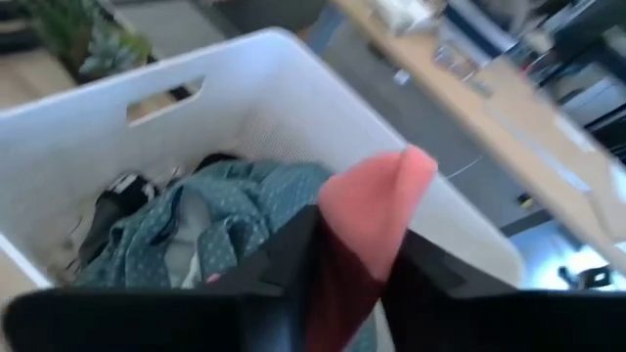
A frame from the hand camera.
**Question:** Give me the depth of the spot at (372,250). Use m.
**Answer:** 0.082 meters

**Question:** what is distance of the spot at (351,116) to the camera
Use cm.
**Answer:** 33.8 centimeters

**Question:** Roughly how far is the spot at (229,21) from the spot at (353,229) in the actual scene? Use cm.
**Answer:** 195.8 centimeters

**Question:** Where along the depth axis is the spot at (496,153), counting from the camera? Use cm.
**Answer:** 80.5 centimeters

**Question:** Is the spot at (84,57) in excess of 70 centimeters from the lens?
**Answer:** nope

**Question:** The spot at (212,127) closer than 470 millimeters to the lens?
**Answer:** yep

